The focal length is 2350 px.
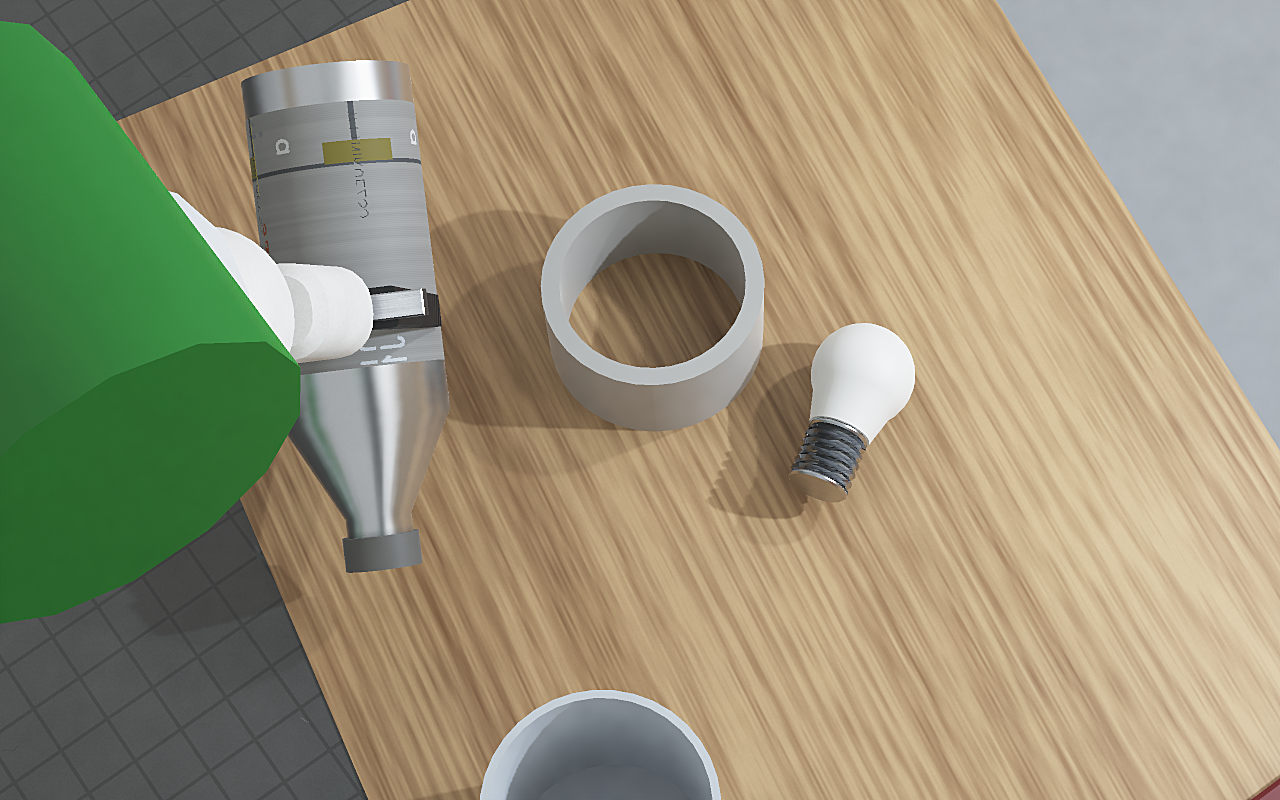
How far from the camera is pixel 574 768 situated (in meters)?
0.916

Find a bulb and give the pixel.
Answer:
(850,405)

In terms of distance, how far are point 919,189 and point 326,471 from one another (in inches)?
11.63

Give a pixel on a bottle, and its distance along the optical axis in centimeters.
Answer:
[374, 228], 89.0 centimeters

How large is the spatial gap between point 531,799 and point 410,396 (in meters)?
0.163

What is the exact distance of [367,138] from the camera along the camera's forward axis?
0.890 m

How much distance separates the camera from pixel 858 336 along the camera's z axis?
0.952 meters

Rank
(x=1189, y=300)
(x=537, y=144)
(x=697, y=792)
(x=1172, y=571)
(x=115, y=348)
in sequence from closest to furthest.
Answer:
(x=115, y=348)
(x=697, y=792)
(x=1172, y=571)
(x=537, y=144)
(x=1189, y=300)

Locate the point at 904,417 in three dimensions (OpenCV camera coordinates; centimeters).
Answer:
(11.0, 0.7, 98.1)

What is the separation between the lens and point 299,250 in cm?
88.9

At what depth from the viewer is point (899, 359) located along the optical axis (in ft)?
3.118

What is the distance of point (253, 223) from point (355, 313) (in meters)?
0.255

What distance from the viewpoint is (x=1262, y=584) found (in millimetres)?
946

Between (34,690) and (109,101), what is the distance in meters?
0.274

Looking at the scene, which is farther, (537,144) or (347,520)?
(537,144)

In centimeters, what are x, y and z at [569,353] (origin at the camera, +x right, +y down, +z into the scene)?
(-2.8, -1.9, 94.6)

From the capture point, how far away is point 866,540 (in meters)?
0.960

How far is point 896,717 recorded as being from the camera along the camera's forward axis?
930mm

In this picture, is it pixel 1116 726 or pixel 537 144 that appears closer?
pixel 1116 726
